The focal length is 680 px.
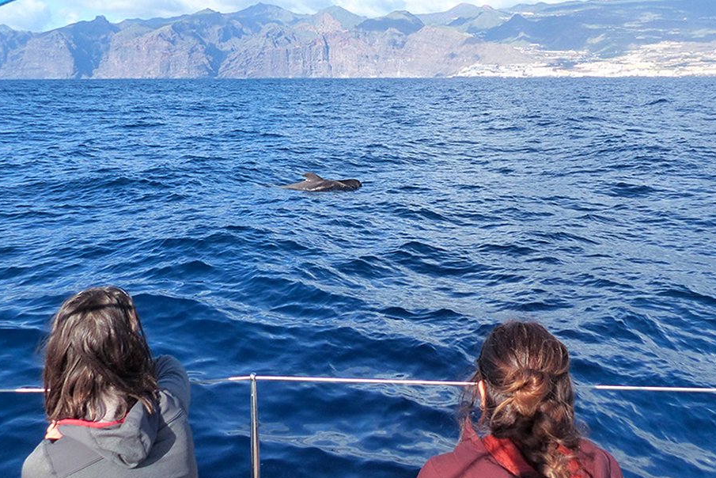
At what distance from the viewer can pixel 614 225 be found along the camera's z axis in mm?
16824

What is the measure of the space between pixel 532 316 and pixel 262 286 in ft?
16.0

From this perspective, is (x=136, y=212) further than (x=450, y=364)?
Yes

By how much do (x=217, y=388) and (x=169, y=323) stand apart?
2478 mm

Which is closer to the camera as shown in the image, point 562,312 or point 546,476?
point 546,476

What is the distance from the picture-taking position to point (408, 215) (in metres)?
18.4

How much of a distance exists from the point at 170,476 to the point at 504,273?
416 inches

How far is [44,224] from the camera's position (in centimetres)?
1671

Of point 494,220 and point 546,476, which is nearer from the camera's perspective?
point 546,476

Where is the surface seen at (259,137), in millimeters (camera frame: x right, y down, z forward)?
(-5549, -5720, 38048)

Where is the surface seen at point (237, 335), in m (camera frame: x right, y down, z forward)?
(-1.78, 1.43, 10.09)

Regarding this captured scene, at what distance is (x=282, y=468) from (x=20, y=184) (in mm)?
18538

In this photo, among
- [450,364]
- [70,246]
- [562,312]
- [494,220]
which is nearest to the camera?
[450,364]

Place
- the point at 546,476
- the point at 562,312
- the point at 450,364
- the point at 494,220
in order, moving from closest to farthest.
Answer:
the point at 546,476 → the point at 450,364 → the point at 562,312 → the point at 494,220

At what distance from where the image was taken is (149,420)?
2.99m

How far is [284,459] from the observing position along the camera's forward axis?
680cm

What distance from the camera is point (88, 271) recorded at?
12829mm

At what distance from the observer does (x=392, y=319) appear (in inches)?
424

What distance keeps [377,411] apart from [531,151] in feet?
84.6

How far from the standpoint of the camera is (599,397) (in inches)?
331

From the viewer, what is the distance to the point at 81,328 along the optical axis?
304 centimetres

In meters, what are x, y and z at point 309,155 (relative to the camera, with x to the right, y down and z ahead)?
(-2.18, -3.78, 30.58)

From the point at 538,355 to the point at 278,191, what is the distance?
19503 millimetres
